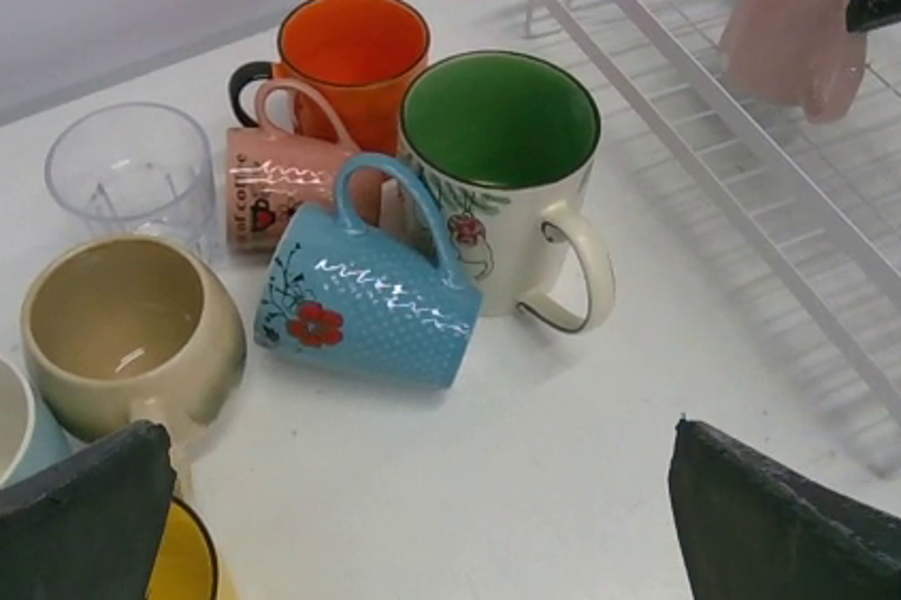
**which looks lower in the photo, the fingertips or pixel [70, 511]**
Pixel [70, 511].

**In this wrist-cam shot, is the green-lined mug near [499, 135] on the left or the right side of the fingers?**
right

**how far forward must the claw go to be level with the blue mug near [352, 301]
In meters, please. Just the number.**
0.192

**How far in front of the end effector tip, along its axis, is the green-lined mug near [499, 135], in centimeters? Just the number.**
31.2

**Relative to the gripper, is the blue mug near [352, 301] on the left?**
Yes.

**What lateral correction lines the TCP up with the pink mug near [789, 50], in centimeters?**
21.3 right

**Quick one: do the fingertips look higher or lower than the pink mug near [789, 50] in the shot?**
Lower.

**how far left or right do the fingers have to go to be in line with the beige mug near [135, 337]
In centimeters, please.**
15.1 left

